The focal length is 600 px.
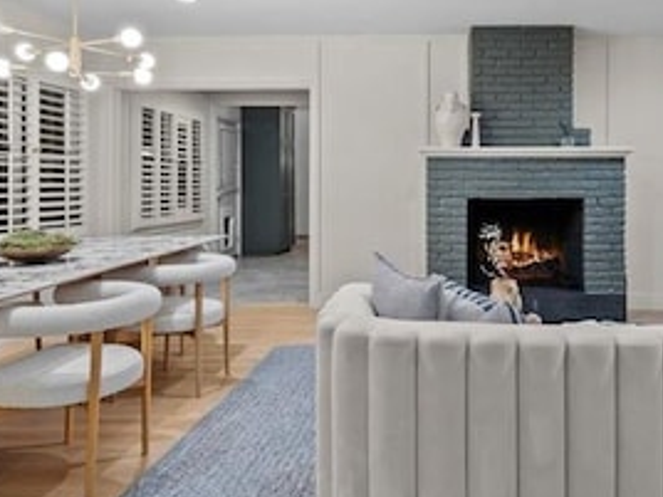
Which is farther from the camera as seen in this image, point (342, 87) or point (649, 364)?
point (342, 87)

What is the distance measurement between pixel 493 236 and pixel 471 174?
0.62 meters

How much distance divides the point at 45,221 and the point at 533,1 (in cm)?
425

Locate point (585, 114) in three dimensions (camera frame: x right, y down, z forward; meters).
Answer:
(2.28, -1.20, 4.88)

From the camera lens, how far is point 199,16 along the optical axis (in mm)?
4877

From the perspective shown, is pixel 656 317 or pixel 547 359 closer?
pixel 547 359

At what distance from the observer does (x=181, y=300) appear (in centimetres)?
374

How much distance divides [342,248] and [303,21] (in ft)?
6.57

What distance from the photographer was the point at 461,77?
5.11m

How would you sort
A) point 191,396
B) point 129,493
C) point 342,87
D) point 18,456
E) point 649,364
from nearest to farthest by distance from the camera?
point 649,364, point 129,493, point 18,456, point 191,396, point 342,87

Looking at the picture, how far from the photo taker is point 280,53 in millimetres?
5525

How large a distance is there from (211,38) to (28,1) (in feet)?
4.60

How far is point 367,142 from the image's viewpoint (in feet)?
17.8

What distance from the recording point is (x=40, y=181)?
17.5 feet

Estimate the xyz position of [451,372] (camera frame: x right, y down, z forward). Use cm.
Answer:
(35, 33, 164)

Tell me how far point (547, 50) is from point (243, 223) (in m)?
6.14

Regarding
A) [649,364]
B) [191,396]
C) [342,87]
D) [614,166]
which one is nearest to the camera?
[649,364]

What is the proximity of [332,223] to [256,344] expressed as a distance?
1.47 m

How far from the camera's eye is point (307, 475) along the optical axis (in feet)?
8.32

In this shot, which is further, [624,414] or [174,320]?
[174,320]

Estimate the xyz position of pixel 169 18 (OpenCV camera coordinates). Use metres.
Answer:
(-1.22, -1.88, 5.01)

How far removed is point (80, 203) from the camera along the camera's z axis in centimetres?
588

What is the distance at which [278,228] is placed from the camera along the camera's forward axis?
9910 mm
